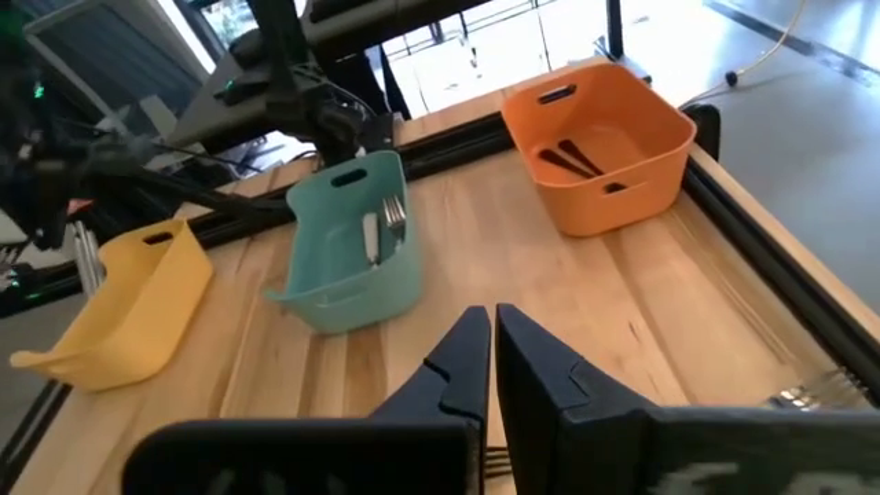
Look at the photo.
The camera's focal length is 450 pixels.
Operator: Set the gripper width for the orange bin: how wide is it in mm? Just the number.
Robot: 168
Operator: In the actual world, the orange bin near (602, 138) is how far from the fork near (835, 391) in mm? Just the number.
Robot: 344
